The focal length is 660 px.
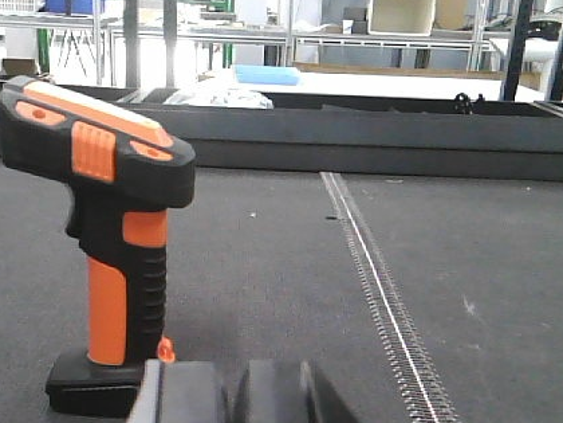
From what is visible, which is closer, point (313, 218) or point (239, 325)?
point (239, 325)

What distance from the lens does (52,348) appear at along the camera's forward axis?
0.443 metres

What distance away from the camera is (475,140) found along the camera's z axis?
3.125 feet

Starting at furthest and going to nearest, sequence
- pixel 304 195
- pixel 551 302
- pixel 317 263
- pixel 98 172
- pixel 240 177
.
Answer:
pixel 240 177 > pixel 304 195 > pixel 317 263 > pixel 551 302 > pixel 98 172

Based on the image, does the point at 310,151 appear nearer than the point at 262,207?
No

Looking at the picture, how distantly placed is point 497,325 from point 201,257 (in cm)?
26.2

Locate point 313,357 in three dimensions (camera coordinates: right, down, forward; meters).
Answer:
(0.021, 0.101, 0.459)

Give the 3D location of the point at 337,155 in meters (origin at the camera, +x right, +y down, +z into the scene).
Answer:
(0.078, -0.079, 0.952)

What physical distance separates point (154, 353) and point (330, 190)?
514mm

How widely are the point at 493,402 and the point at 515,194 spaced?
51.8cm

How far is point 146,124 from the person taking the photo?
1.146 feet

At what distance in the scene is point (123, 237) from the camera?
354 mm

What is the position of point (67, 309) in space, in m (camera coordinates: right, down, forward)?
(-0.164, 0.076, 0.499)

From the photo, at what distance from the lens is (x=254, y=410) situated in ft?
0.324

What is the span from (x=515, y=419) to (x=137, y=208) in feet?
0.844

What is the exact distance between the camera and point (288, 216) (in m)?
0.751

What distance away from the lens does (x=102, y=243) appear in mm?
354

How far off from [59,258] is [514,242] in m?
0.459

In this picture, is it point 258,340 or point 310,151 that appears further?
point 310,151

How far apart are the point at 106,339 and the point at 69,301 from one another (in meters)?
0.155

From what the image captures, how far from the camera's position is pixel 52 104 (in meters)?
0.330

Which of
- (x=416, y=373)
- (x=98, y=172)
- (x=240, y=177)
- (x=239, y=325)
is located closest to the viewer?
(x=98, y=172)

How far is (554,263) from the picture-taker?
663 millimetres
